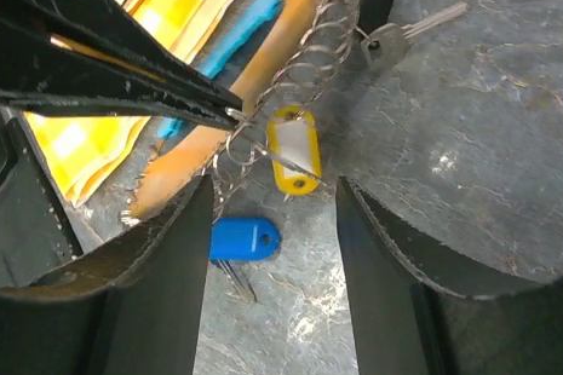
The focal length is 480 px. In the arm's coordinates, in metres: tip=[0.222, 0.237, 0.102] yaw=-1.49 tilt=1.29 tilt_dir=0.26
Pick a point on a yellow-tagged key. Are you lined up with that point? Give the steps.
Yellow-tagged key: at (292, 138)
Spot straight below the gripper: (377, 225)
Offset right in the picture ≈ -0.020 m
Offset up in the picture ≈ 0.034 m
Picture right, in the arm's axes = (cos(yaw), sin(yaw)) = (cos(-1.49), sin(-1.49)) = (0.081, -0.997)
Picture up, in the arm's axes = (-sin(yaw), cos(yaw)) = (0.997, 0.081)
Move = offset right × picture right + offset up × picture up = -0.020 × (0.081, -0.997) + 0.034 × (0.997, 0.081) = (0.032, 0.023) m
New position = tip + move = (0.222, 0.237) + (0.032, 0.023) = (0.254, 0.260) m
Length of the move = √(0.032² + 0.023²) = 0.039 m
Lined up (within 0.02 m)? 0.039 ≥ 0.02, so no
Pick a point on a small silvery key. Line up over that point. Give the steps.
Small silvery key: at (389, 42)
Spot straight below the gripper: (377, 225)
Offset right in the picture ≈ 0.018 m
Offset up in the picture ≈ 0.086 m
Picture right, in the arm's axes = (cos(yaw), sin(yaw)) = (cos(-1.49), sin(-1.49)) = (0.081, -0.997)
Picture up, in the arm's axes = (-sin(yaw), cos(yaw)) = (0.997, 0.081)
Move = offset right × picture right + offset up × picture up = 0.018 × (0.081, -0.997) + 0.086 × (0.997, 0.081) = (0.087, -0.011) m
New position = tip + move = (0.222, 0.237) + (0.087, -0.011) = (0.309, 0.226) m
Length of the move = √(0.087² + (-0.011)²) = 0.088 m
Lined up to begin with (within 0.02 m)? 0.088 ≥ 0.02, so no
